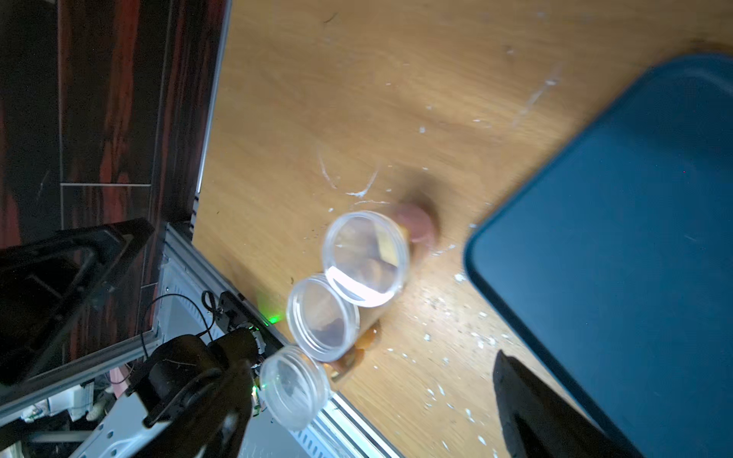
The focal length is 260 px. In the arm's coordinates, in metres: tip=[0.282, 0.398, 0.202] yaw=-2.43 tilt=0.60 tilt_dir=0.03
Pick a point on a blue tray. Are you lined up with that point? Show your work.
Blue tray: at (599, 261)
Where the gripper would land, going straight down: (461, 263)
Offset right in the image ≈ 0.107 m
Offset up in the image ≈ 0.014 m
Image right, in the arm's axes = (cos(yaw), sin(yaw)) = (cos(-2.43), sin(-2.43)) = (-0.757, -0.653)
Image up, in the arm's axes = (-sin(yaw), cos(yaw)) = (0.653, -0.757)
Move = offset right × image right + offset up × image up = 0.107 × (-0.757, -0.653) + 0.014 × (0.653, -0.757) = (-0.072, -0.080) m
Goal = tip + move = (0.282, 0.398) + (-0.072, -0.080) = (0.210, 0.318) m
Distance to move = √((-0.072)² + (-0.080)²) = 0.108 m
Lined up (within 0.02 m)? 0.108 ≥ 0.02, so no
